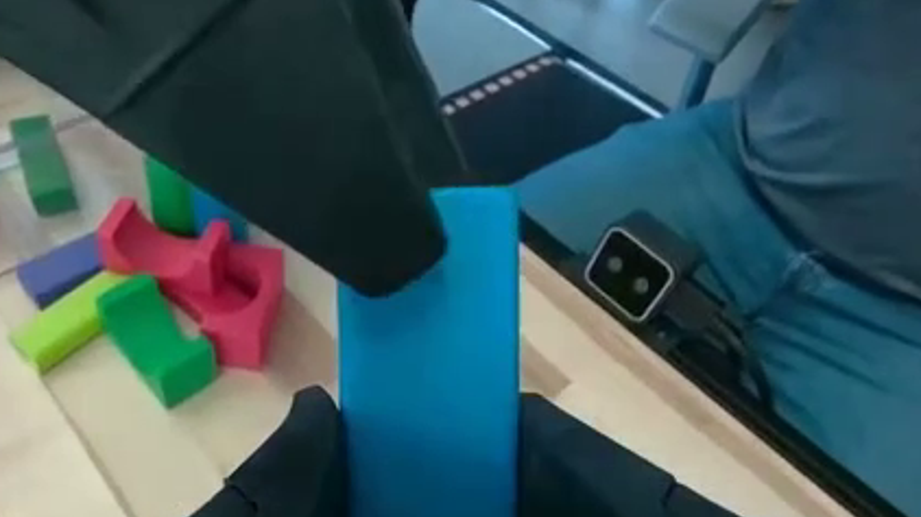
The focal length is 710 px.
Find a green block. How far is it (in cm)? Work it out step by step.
Position in the image: (173, 358)
Opposite edges: (118, 288), (199, 388)
Apparent span = √((199 - 118)² + (388 - 288)²) = 129 px
True span ≈ 6.4 cm
Distance from the camera = focal length × true span / apparent span = 710 × 6.4 / 129 = 35.2 cm
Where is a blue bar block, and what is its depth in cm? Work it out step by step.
Position in the image: (426, 341)
Opposite edges: (348, 440), (516, 440)
Apparent span = 516 - 348 = 168 px
True span ≈ 2.2 cm
Distance from the camera = focal length × true span / apparent span = 710 × 2.2 / 168 = 9.3 cm
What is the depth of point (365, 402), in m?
0.094
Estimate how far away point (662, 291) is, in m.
0.370
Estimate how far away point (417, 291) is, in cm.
9.3
